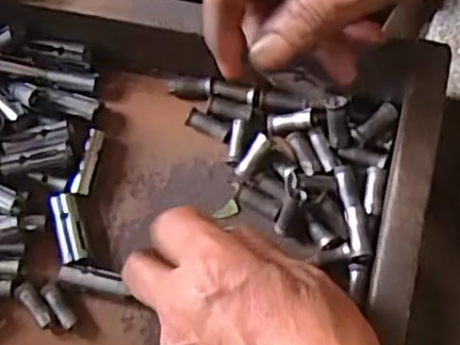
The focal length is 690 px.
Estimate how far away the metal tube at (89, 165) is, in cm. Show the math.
Endpoints: (97, 129), (77, 194)
Real size ≈ 3.7 cm
Apparent size = sqrt((97 - 77)^2 + (194 - 129)^2) = 68 px
Depth = focal length * real size / apparent size = 690 * 3.7 / 68 = 37.5 cm
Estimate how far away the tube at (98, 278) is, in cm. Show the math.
Endpoints: (57, 275), (130, 293)
Real size ≈ 3.9 cm
Apparent size = sqrt((130 - 57)^2 + (293 - 275)^2) = 75 px
Depth = focal length * real size / apparent size = 690 * 3.9 / 75 = 35.9 cm
